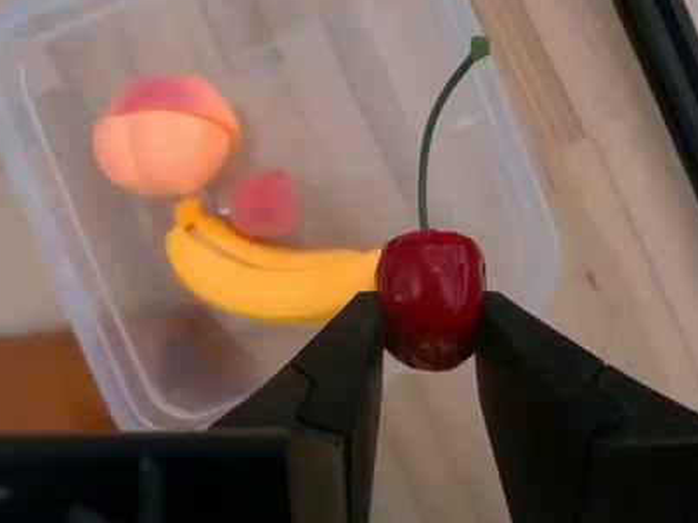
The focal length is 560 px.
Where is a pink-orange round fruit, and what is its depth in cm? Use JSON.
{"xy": [167, 130], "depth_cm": 21.6}
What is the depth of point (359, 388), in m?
0.067
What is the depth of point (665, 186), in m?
0.273
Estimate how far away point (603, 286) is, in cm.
27.3
